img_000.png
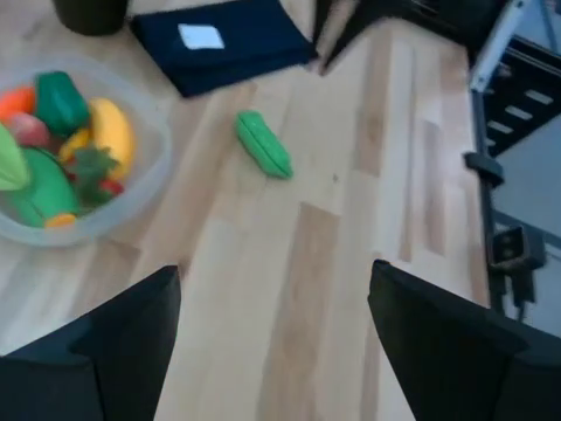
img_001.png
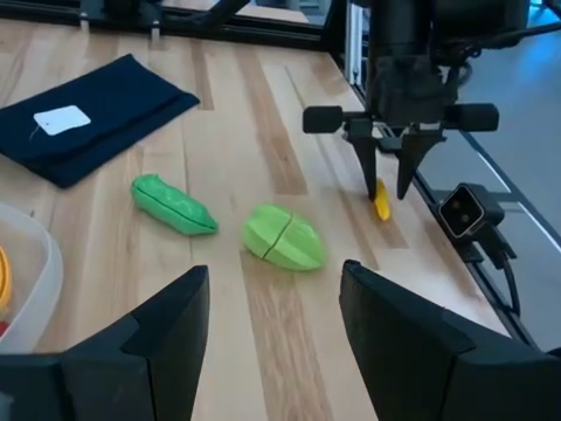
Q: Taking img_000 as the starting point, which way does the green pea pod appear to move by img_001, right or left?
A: left
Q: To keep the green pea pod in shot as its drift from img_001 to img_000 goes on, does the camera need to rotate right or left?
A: right
